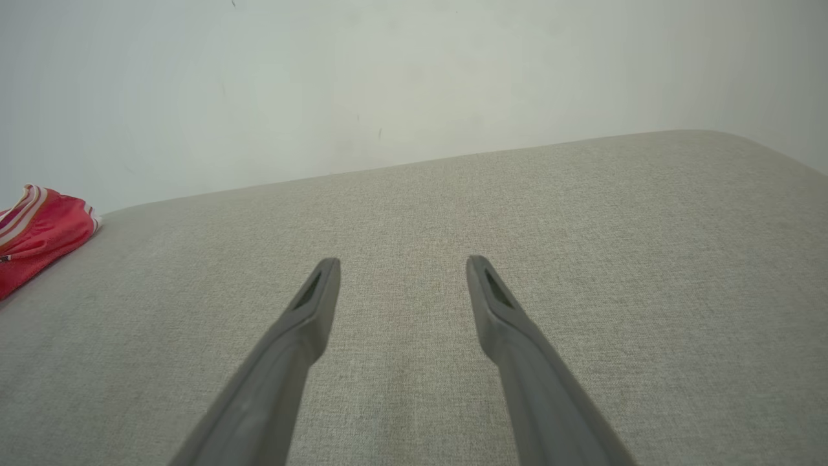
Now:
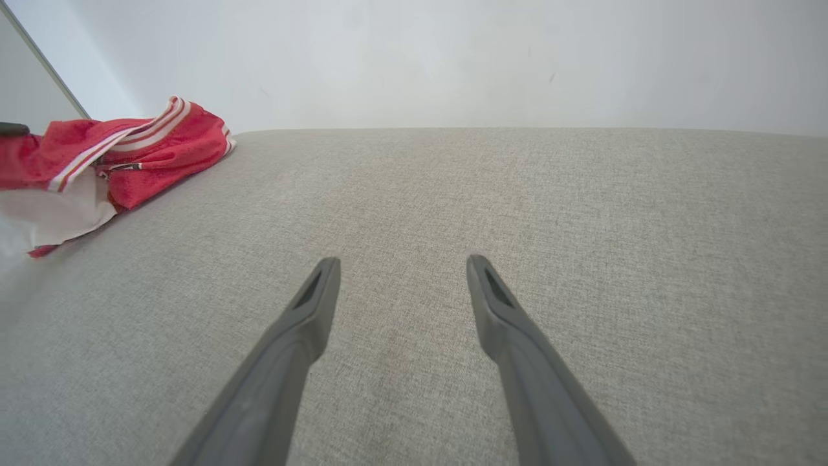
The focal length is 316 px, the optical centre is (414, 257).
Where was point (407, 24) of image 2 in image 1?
[255, 104]
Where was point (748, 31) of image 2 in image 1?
[492, 87]
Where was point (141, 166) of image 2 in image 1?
[10, 257]
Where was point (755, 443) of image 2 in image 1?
[432, 308]
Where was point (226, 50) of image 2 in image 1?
[83, 139]
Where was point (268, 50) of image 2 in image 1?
[127, 134]
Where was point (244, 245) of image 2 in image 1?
[123, 295]
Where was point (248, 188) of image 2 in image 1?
[121, 254]
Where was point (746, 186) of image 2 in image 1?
[463, 186]
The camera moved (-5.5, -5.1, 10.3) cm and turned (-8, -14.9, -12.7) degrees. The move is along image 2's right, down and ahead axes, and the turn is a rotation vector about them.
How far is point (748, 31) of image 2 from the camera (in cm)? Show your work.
In image 1: (492, 87)
Lens distortion: too large to triangulate
Estimated depth: about 33.9 cm
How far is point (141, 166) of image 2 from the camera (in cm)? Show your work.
In image 1: (10, 257)
Lens distortion: too large to triangulate
Estimated depth: about 33.8 cm
